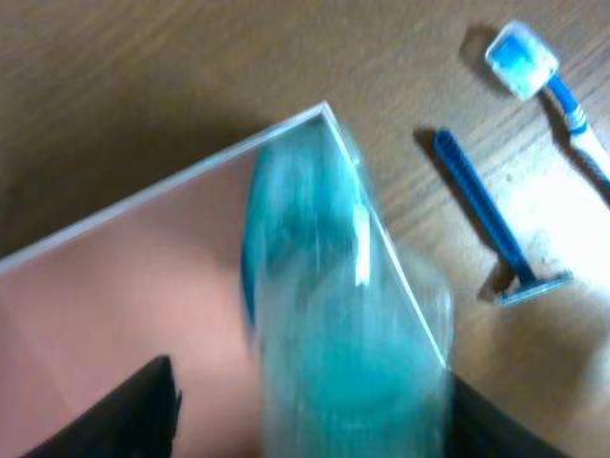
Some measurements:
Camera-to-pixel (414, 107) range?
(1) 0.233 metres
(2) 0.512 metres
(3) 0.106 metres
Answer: (1) 0.233 metres
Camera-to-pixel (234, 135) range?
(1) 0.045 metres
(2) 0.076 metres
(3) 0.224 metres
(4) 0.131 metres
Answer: (3) 0.224 metres
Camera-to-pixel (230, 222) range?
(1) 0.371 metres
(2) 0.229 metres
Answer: (2) 0.229 metres
